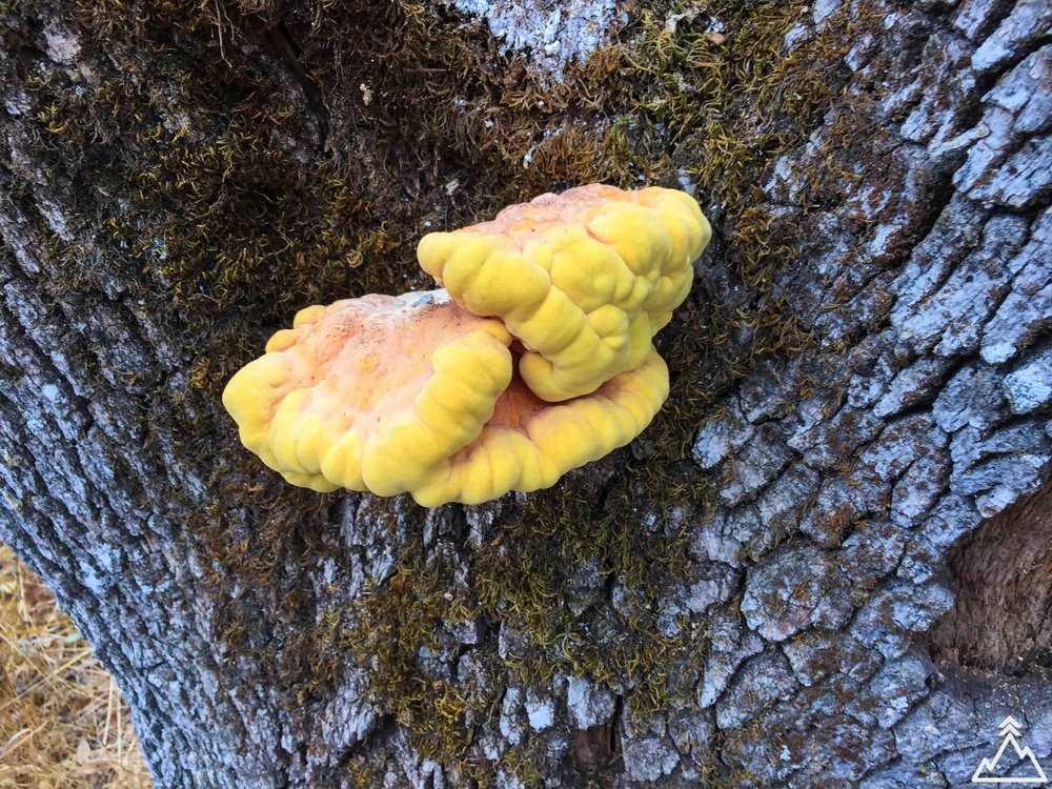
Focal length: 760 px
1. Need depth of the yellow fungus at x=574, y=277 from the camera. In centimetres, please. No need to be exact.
32 cm or so.
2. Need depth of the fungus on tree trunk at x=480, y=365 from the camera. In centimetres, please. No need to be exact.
32 cm or so.
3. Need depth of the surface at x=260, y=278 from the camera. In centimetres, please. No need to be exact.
47 cm or so.
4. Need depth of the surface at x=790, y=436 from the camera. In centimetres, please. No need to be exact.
41 cm or so.
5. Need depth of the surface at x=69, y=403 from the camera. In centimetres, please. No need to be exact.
46 cm or so.
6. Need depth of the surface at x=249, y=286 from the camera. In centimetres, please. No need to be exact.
47 cm or so.
